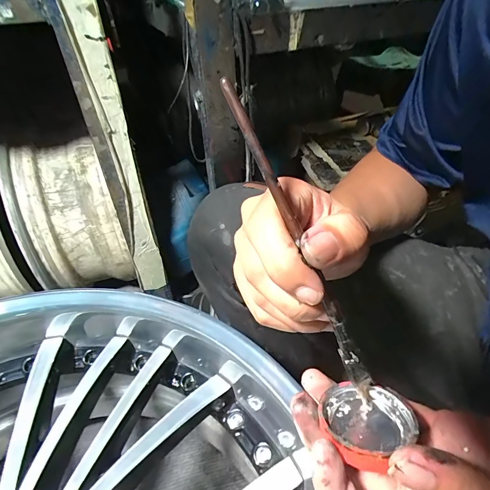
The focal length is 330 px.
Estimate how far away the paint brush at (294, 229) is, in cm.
15.6
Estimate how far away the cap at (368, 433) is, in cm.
16.3
